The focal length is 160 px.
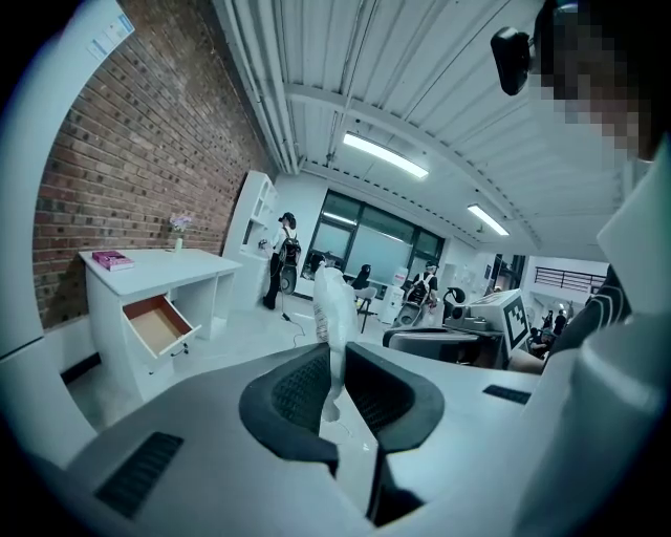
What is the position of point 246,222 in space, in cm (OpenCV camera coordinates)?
(-134.2, -64.5, 210.2)

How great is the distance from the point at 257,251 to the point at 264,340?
179.0cm

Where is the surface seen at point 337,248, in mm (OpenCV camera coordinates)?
(-19, -480, 4074)

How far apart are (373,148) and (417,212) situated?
263.4cm

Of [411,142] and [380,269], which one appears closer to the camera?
[411,142]

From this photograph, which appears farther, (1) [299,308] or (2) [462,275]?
(2) [462,275]

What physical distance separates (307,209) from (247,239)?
154.2cm

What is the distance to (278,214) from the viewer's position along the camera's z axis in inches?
136.92

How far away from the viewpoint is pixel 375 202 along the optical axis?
392.3 centimetres

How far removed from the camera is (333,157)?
91.46 inches

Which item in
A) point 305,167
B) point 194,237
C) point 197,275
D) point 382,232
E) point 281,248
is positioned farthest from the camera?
point 382,232

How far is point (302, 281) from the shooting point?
12.189 ft

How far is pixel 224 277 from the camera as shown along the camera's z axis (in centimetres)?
152.1

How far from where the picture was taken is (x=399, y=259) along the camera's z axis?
4316mm

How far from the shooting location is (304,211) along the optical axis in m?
3.578

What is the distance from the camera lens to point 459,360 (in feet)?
0.417

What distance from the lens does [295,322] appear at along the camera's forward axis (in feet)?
7.765

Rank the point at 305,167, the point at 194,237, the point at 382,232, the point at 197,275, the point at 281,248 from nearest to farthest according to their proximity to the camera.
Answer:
the point at 197,275 → the point at 194,237 → the point at 281,248 → the point at 305,167 → the point at 382,232

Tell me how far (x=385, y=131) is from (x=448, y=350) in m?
2.790

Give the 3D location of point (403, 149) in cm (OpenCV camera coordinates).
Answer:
(106.4, -191.2, 212.1)

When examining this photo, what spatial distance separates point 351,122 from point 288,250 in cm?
224.9

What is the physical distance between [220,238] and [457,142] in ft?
11.999

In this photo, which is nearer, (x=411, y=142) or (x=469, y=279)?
(x=411, y=142)
